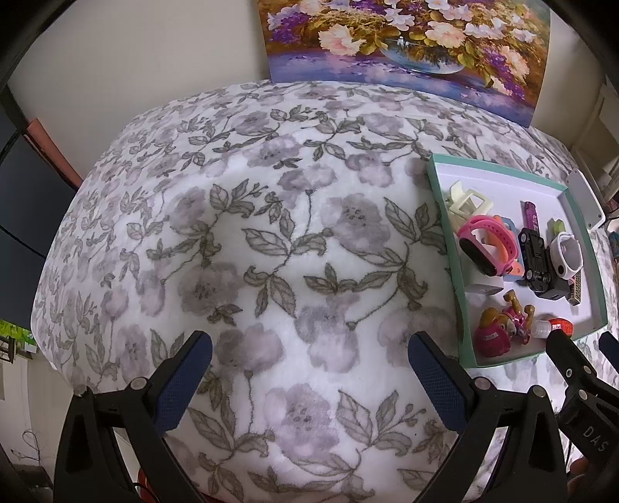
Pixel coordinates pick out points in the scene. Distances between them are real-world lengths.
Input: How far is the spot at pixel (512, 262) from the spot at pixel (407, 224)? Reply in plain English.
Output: Estimated: 0.118 meters.
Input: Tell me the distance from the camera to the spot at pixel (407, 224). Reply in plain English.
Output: Roughly 0.228 meters.
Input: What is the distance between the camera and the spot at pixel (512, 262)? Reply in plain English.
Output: It's roughly 0.163 meters from the lens.
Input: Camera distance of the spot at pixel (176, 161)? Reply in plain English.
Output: The depth is 0.322 meters.
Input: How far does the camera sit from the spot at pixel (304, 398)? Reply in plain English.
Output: It's 0.176 meters away.
